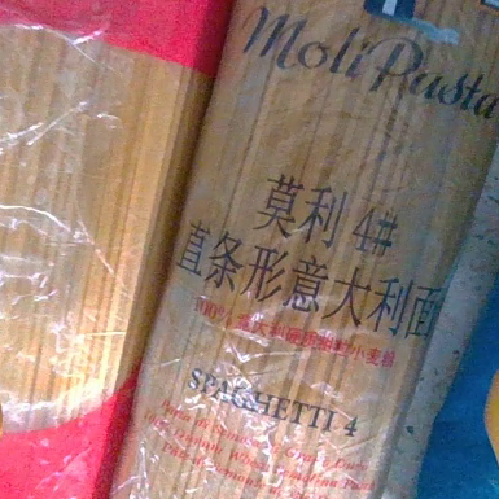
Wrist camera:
(1) which direction should the gripper slide sideways so it gets farther from the blue pack at (336, 217)?
Solution: left
(2) In the image, which vertical direction moves the gripper away from the blue pack at (336, 217)?
Solution: down
(3) Does the gripper undershoot the blue pack at (336, 217) with its fingertips when it advances 3 cm in its pointing direction? True or false?
Solution: true
